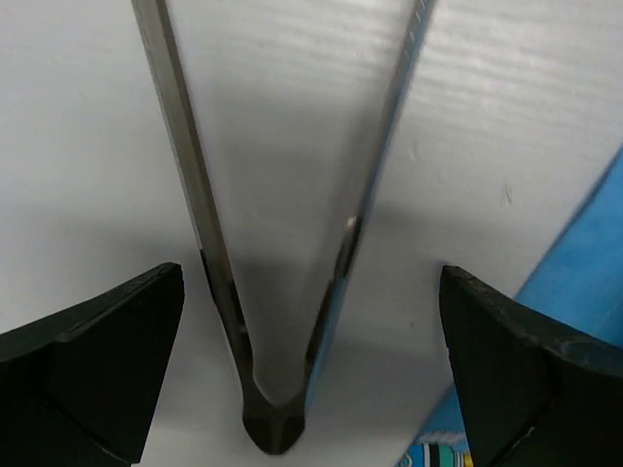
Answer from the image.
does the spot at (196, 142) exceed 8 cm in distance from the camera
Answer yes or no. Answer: yes
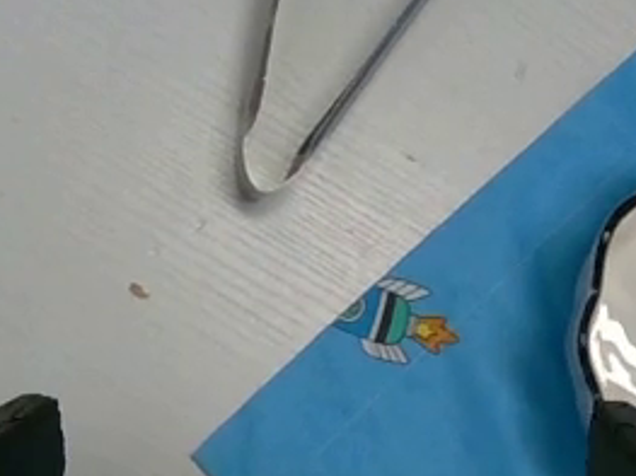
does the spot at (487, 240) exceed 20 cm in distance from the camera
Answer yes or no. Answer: yes
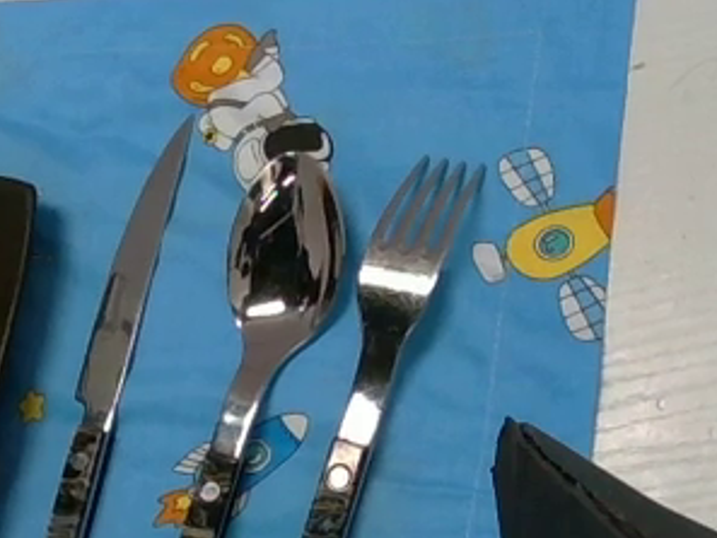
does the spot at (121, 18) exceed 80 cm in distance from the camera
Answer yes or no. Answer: no
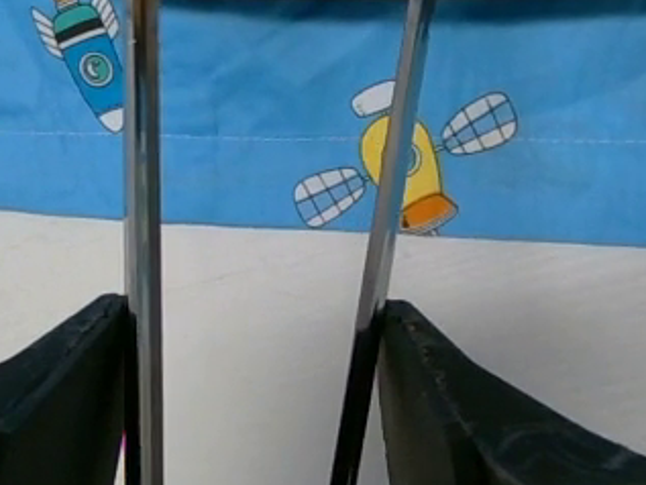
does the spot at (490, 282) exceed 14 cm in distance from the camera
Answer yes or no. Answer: yes
